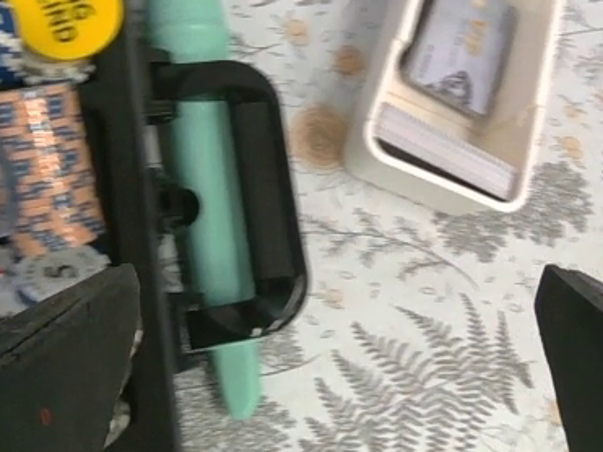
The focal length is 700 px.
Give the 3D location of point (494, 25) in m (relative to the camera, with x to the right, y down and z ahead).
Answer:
(0.127, -0.132, 0.446)

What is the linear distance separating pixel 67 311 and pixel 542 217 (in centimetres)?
38.4

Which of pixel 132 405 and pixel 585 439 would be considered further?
pixel 132 405

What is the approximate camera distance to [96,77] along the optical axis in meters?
0.334

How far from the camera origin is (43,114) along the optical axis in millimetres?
289

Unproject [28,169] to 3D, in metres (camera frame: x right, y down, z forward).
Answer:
(-0.110, -0.023, 0.289)

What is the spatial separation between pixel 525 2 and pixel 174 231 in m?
0.279

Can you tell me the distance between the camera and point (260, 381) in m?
0.375

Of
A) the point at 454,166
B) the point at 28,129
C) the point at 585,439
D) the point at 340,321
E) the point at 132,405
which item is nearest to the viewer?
the point at 585,439

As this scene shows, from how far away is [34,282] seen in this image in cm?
30.5

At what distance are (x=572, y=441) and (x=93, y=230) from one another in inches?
9.09

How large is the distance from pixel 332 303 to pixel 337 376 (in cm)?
4.0

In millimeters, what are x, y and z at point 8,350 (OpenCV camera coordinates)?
(-39, 17, 98)

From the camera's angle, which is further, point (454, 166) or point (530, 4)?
point (530, 4)

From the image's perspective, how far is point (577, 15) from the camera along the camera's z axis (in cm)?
49.2

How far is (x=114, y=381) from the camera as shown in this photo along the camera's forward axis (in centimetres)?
13.9

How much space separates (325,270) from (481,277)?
101 mm

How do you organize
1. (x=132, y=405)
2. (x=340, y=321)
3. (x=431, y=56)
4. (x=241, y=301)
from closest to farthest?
(x=132, y=405) → (x=241, y=301) → (x=340, y=321) → (x=431, y=56)

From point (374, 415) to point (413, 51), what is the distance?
0.718 ft

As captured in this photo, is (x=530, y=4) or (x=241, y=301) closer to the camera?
(x=241, y=301)

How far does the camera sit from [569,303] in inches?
5.11

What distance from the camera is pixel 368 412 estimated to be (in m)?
0.388

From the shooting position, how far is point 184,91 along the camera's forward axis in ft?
1.144
